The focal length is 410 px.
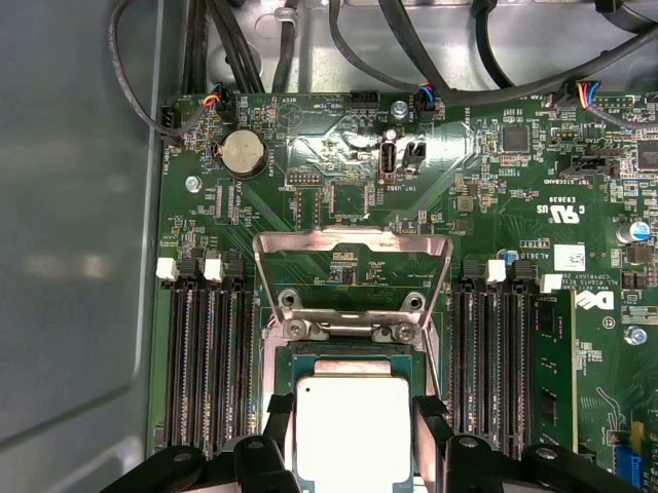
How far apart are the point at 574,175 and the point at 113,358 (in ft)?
0.686

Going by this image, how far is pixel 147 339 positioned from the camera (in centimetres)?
18.2

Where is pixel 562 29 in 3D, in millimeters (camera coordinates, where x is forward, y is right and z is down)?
(197, 114, -109)

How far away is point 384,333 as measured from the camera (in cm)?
16.7

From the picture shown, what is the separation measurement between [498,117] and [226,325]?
154 millimetres

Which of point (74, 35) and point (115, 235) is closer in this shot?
point (74, 35)

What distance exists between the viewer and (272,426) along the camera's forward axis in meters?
0.125

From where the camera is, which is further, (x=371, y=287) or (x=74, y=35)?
(x=371, y=287)

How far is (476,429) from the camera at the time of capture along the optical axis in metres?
0.171

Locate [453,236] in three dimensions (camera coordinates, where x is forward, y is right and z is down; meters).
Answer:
(0.180, 0.055, -0.007)

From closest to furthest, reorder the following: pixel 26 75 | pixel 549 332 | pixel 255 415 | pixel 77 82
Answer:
pixel 26 75 → pixel 77 82 → pixel 549 332 → pixel 255 415

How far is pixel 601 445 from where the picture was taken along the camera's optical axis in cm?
16.9

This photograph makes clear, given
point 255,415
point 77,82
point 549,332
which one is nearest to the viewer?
point 77,82

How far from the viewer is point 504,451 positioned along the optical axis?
0.553ft

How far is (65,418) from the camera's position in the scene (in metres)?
0.134

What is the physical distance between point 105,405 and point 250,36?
0.612 feet

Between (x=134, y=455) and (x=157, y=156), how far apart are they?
0.135m

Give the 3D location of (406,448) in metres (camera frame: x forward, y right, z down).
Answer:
(0.145, 0.028, 0.070)

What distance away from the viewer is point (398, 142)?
185 mm

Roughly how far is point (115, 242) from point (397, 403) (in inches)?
4.92

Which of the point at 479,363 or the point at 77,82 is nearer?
the point at 77,82

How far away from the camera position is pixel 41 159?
0.394 ft
